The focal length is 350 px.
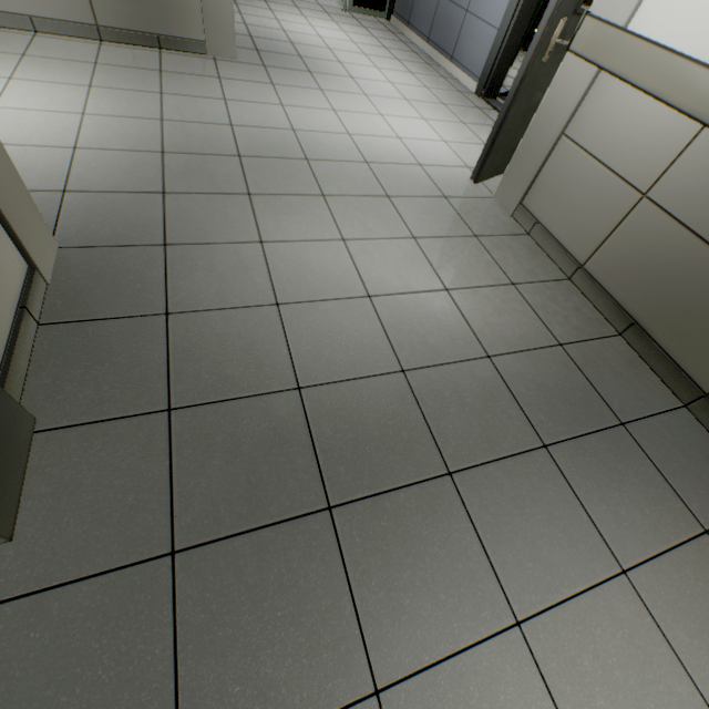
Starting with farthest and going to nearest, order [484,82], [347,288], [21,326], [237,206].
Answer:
1. [484,82]
2. [237,206]
3. [347,288]
4. [21,326]

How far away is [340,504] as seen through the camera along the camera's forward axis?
4.15 ft

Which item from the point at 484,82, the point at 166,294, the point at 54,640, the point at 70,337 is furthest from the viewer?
the point at 484,82

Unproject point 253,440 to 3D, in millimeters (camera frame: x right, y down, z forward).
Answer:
(-384, 325, 1344)

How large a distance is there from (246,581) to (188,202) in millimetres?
2043

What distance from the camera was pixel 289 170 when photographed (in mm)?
2600

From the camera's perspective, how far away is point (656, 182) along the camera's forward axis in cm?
190

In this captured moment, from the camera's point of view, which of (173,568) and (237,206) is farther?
(237,206)

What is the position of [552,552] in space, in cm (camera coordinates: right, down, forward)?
(73, 73, 131)

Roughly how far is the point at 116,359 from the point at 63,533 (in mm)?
643

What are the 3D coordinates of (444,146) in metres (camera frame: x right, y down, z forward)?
(0.87, -2.01, 3.42)

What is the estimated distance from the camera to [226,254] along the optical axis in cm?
193

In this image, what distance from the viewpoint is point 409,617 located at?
1.10 m

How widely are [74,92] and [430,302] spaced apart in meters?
3.13

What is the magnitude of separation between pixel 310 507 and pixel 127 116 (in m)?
3.07

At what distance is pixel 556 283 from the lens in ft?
7.80

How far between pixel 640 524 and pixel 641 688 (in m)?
0.55

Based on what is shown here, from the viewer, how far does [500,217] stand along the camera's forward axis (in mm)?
2779

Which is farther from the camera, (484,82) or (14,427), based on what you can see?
(484,82)

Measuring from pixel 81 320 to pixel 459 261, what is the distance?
2062 millimetres

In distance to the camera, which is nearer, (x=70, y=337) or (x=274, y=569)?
(x=274, y=569)

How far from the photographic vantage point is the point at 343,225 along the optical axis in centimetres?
231

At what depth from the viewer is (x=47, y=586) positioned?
99cm
